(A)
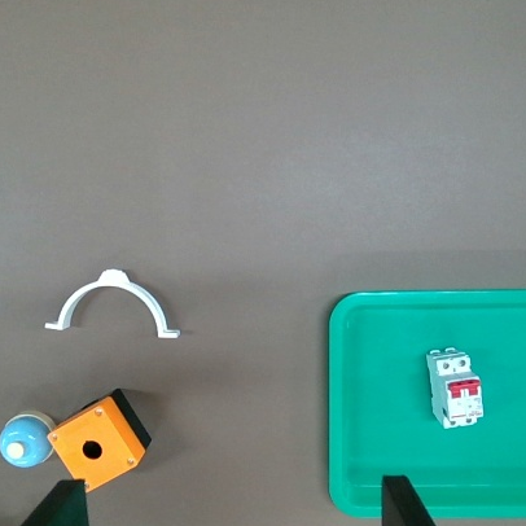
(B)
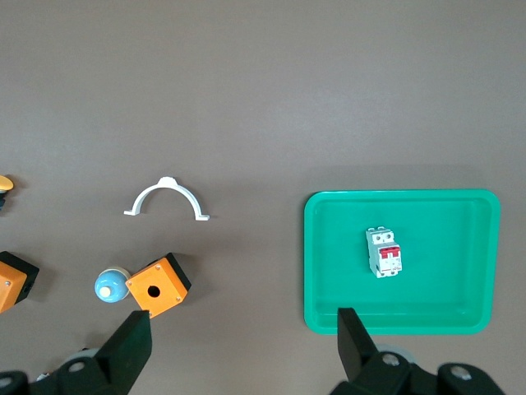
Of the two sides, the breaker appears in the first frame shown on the right.
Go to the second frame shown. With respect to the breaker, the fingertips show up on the left side of the frame.
